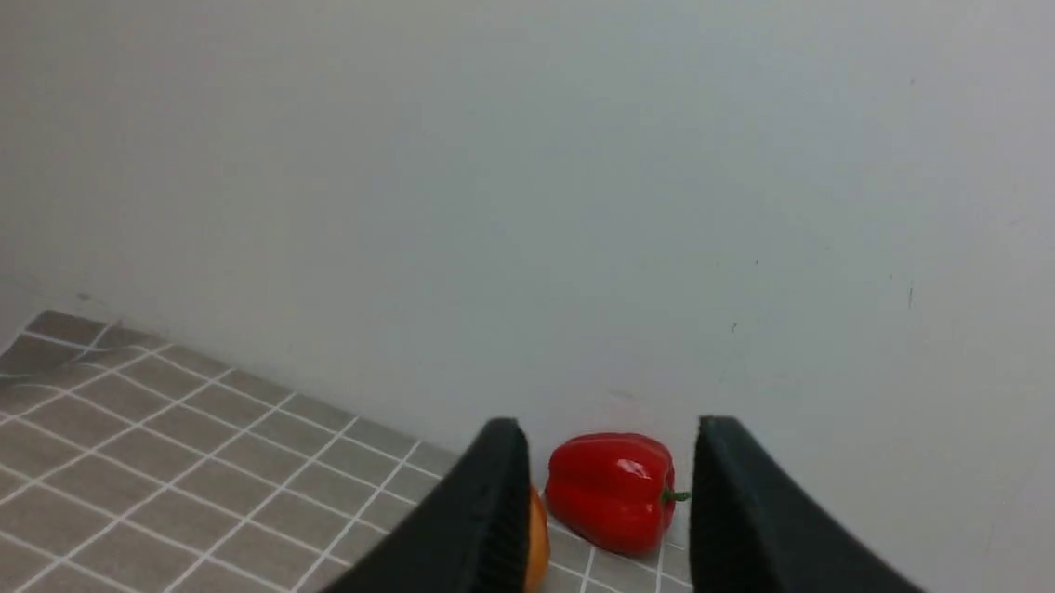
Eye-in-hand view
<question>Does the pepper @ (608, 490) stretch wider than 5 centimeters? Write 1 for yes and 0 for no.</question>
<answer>1</answer>
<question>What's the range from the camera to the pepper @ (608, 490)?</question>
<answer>523 millimeters</answer>
